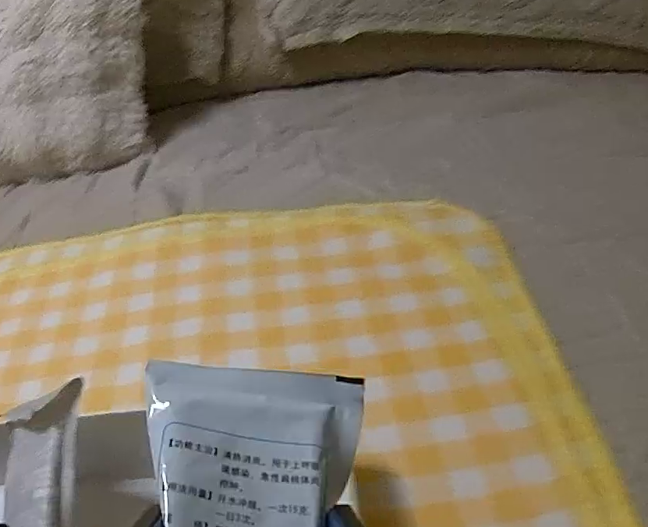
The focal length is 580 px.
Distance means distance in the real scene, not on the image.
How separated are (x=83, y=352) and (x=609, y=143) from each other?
24.04 inches

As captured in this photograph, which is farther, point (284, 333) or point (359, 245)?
point (359, 245)

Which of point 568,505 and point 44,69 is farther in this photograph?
point 44,69

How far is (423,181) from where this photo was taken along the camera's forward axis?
0.56m

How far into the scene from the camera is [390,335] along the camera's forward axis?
0.39 m

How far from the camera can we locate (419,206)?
0.52m

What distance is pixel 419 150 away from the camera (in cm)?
62.6

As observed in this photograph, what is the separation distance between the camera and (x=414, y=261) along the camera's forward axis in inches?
17.76

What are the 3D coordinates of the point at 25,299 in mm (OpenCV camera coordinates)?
(-255, 24, 454)

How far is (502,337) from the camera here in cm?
37.9

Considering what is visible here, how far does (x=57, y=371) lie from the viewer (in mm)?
377

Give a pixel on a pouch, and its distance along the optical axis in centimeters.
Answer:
(249,511), 11.7 centimeters

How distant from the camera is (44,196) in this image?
62.1 centimetres

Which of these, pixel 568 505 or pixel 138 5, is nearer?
pixel 568 505

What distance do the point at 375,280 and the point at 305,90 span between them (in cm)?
47.8

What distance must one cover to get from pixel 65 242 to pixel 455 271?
360 millimetres

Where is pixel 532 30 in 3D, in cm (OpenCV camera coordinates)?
(32.2, -36.8, 80.6)

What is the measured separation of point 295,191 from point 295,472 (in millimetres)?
457
